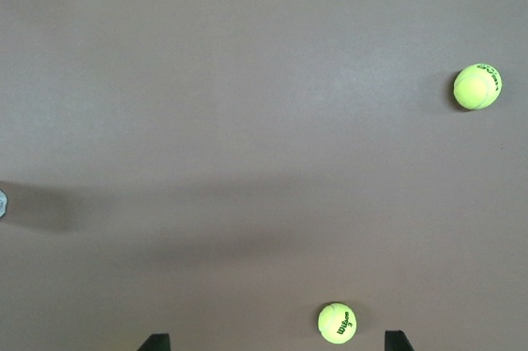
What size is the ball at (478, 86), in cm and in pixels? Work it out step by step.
True size: about 6.4 cm
Edges: (478, 64), (478, 109)
Apparent size = 109 - 64 = 45 px
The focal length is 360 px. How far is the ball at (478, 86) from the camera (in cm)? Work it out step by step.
Depth = focal length * true size / apparent size = 360 * 6.4 / 45 = 51.2 cm
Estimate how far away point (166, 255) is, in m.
0.658
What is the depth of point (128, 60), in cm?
58.4
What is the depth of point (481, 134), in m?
0.596
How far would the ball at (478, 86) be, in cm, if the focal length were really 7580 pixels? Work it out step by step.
Depth = focal length * true size / apparent size = 7580 * 6.4 / 45 = 1078.0 cm
